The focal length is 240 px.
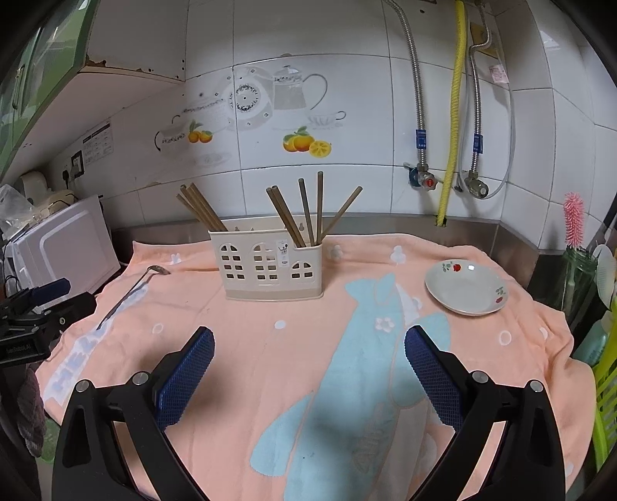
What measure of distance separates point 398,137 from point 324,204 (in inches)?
8.80

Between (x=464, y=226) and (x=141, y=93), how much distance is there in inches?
32.64

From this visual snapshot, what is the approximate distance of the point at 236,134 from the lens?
446 millimetres

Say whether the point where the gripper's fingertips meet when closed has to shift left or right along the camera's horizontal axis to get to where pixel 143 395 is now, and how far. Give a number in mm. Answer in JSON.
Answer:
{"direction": "left", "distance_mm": 56}

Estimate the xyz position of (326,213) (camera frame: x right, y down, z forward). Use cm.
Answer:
(4.2, -10.8, 51.9)

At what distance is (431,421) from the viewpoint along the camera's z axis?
0.211 m

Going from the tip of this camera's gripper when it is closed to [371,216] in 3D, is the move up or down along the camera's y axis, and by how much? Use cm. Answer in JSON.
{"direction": "up", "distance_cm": 13.5}

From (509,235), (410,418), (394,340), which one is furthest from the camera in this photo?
(509,235)

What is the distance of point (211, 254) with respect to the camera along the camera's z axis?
540 mm

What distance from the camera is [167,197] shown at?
1.730ft

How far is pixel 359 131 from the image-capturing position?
1.399 ft

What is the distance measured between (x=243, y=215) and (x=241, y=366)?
35.2cm

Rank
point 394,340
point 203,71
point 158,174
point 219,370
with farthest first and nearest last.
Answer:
point 158,174 → point 203,71 → point 394,340 → point 219,370

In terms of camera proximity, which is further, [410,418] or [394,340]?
[394,340]

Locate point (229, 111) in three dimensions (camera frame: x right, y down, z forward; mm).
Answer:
(-169, -325, 419)

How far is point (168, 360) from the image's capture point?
76 mm

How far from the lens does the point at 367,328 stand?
369 mm

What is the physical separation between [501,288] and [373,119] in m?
0.433

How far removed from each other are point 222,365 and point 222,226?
22.6 centimetres

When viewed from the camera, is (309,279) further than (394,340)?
Yes

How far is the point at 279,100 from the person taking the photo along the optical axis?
1.324 ft

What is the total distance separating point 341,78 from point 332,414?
569 mm

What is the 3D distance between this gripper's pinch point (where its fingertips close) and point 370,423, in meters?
0.194

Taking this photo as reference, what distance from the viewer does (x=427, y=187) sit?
1.315 feet

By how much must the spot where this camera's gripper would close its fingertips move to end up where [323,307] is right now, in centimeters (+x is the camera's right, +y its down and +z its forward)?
(2.7, 4.5, 29.3)

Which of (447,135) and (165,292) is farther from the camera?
(165,292)

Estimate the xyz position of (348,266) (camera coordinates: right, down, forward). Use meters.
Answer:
(0.090, 0.010, 0.528)
